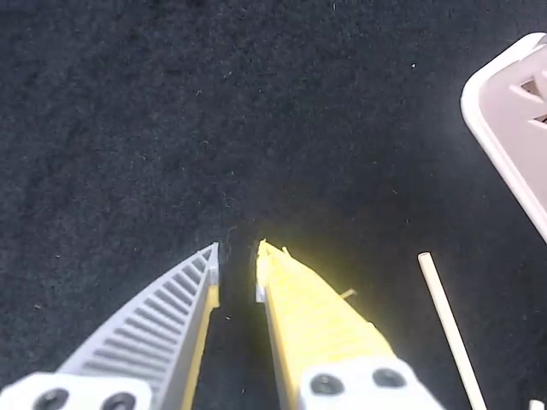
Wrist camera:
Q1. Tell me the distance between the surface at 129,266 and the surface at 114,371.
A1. 0.073m

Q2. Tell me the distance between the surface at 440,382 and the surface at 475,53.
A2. 0.155m

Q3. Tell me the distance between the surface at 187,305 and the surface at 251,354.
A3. 0.064m

